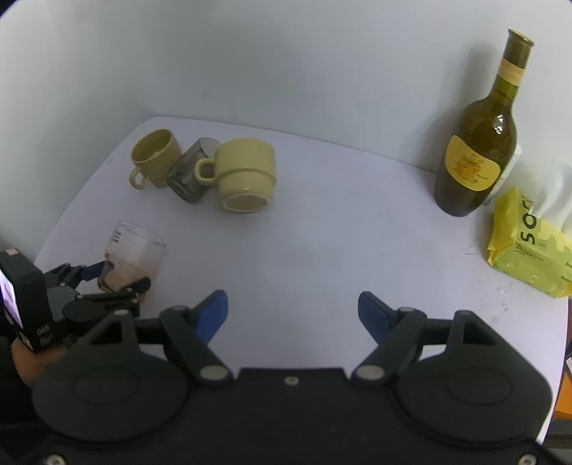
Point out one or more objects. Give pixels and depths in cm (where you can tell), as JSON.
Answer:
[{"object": "yellow packet", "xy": [525, 246]}, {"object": "glass cup", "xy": [132, 256]}, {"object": "counter", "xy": [321, 243], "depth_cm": 35.4}, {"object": "dark wine bottle", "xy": [476, 143], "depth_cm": 24.2}]

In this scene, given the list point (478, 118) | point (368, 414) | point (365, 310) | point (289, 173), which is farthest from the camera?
point (289, 173)

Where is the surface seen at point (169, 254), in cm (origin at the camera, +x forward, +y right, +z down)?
(36.9, -18.4, 1.8)

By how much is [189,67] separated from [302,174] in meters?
0.30

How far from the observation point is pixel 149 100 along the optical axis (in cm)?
48.6

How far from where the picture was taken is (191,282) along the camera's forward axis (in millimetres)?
342

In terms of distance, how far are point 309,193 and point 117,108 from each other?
59.9cm

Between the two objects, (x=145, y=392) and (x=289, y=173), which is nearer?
(x=145, y=392)

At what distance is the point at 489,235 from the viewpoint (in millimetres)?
324

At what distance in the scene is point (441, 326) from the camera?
0.267 ft

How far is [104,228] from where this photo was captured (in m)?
0.42

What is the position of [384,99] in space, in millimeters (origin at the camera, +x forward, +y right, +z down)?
(324, 132, -205)

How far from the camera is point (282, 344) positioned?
291 millimetres

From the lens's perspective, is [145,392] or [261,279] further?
[261,279]

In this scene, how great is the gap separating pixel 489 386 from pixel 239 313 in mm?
298

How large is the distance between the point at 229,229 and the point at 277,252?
0.08 meters

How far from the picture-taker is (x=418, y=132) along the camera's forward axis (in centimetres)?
34.4

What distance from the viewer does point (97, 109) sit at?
1.852 feet
